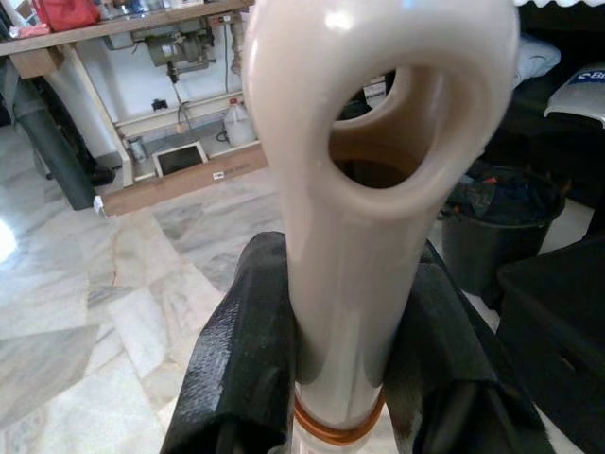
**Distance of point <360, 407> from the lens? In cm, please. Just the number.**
8.4

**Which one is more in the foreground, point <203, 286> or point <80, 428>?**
point <80, 428>

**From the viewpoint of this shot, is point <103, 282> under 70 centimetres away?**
no

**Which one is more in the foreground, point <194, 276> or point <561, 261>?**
point <561, 261>

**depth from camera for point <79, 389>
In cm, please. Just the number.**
101.1

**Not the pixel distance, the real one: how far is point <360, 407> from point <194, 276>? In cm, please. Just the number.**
128.3

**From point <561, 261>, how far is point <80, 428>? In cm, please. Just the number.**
116.0

